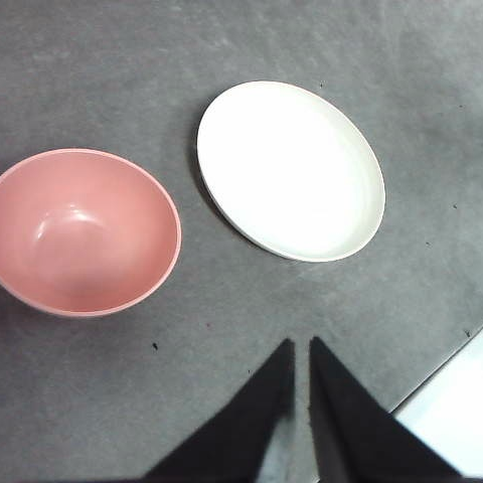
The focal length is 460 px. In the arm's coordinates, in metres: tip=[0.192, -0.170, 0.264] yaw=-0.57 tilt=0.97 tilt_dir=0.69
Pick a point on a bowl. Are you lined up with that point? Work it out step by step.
Bowl: at (79, 231)
Spot straight below the gripper: (161, 455)
Offset right in the image ~ -0.086 m
Offset up in the image ~ 0.148 m
Image right, in the arm's axes = (cos(yaw), sin(yaw)) = (cos(-0.57), sin(-0.57)) = (0.842, -0.540)
Image up, in the arm's axes = (-sin(yaw), cos(yaw)) = (0.540, 0.842)
Move = offset right * image right + offset up * image up = -0.086 * (0.842, -0.540) + 0.148 * (0.540, 0.842) = (0.008, 0.171) m
Goal = tip + move = (0.192, -0.170) + (0.008, 0.171) = (0.200, 0.001) m
Distance to move = sqrt(0.008**2 + 0.171**2) = 0.171 m
Lined up (within 0.02 m)? 0.171 >= 0.02, so no
